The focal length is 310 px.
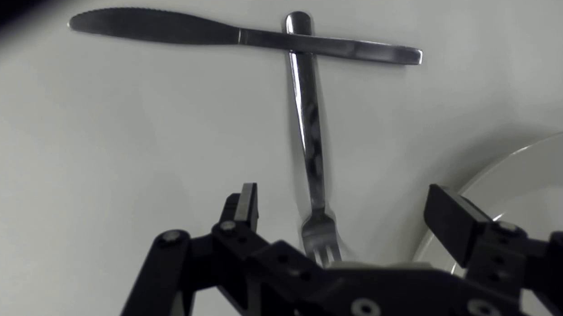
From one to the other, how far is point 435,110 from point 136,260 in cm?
22.3

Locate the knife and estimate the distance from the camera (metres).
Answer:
(245, 37), 0.181 metres

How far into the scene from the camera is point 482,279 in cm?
8.3

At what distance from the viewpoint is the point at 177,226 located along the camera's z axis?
198mm

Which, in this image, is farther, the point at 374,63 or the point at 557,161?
the point at 557,161

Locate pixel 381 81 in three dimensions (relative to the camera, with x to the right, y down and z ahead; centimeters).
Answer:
(6.6, -5.0, 20.4)

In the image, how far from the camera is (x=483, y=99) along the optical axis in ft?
0.725

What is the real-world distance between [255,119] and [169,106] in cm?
5.2

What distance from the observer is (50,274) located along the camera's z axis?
0.189 m

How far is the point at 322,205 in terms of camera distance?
213mm

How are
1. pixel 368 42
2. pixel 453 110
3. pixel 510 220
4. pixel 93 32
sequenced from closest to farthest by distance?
pixel 93 32, pixel 368 42, pixel 453 110, pixel 510 220

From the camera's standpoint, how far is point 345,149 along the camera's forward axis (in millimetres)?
209

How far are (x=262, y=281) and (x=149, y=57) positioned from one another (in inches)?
5.71

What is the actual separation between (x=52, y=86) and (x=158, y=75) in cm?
5.6

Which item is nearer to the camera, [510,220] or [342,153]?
[342,153]

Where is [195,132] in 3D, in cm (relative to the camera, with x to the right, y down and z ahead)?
(-5.3, -1.6, 18.8)

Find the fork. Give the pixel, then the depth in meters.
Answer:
(312,142), 0.201 meters

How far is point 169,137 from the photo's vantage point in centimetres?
18.6

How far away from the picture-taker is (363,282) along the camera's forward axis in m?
0.080
